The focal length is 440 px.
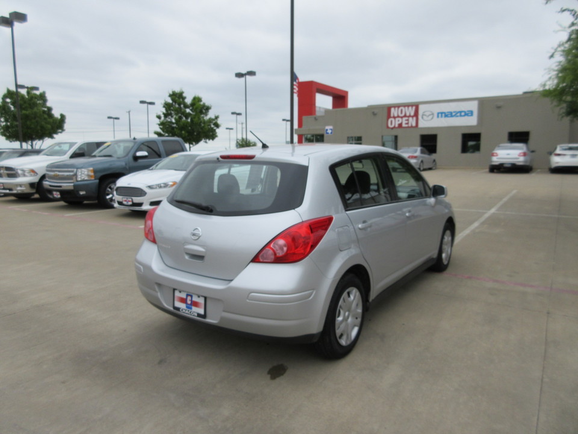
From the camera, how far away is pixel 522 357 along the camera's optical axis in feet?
11.0

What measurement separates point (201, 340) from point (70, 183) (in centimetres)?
909

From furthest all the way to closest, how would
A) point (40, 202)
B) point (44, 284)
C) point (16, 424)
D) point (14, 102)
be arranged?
point (14, 102), point (40, 202), point (44, 284), point (16, 424)

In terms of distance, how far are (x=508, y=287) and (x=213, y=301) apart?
3603 millimetres

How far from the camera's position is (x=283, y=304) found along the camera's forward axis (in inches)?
112

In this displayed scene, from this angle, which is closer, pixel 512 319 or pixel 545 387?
pixel 545 387

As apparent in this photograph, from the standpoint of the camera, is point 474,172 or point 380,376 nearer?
point 380,376

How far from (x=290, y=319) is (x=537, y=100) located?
99.8 ft

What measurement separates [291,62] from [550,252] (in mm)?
11448

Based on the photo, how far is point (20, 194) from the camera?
1360 centimetres

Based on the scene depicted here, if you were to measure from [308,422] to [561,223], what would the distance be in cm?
848

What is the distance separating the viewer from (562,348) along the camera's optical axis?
3.50 metres

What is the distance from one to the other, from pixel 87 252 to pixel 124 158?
5.69 meters

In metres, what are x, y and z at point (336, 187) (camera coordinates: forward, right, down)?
(3.39, 0.36, -0.22)

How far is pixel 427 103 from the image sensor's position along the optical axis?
1268 inches

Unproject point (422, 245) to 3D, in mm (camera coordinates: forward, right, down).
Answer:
(4715, 1424, 298)

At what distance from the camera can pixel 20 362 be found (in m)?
3.31

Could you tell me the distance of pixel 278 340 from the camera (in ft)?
9.73

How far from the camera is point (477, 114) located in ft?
99.3

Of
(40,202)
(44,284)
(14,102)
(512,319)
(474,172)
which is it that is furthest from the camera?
(14,102)

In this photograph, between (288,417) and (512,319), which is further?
(512,319)

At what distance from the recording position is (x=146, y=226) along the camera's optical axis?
379 cm

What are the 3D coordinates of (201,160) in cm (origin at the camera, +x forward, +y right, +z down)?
(386, -76, -50)
